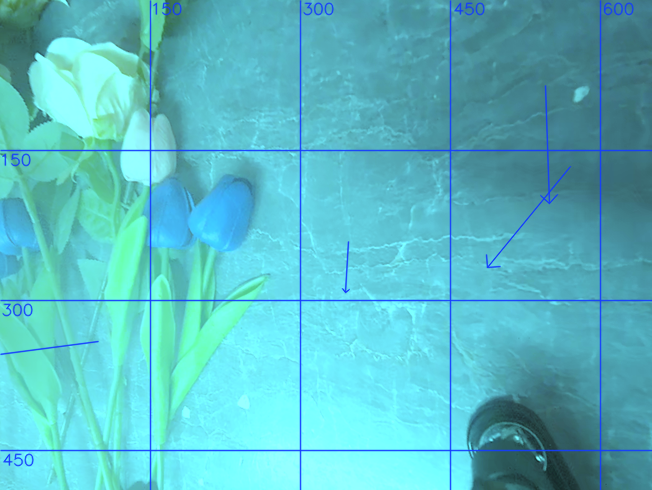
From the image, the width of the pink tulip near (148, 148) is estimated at 3.3 centimeters.
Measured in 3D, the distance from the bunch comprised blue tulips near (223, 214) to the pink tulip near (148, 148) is 7.1 centimeters.
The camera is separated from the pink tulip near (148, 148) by 26.8 centimeters.
